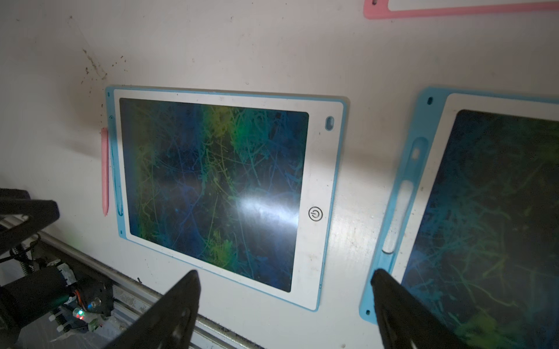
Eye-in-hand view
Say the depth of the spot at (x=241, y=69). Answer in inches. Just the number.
7.2
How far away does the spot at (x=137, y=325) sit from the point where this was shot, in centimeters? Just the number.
6.4
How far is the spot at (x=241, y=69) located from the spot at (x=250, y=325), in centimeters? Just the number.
26.3
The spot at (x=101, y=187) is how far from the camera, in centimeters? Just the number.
28.5
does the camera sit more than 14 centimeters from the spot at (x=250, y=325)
Yes.
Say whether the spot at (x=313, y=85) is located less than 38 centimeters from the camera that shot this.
Yes.
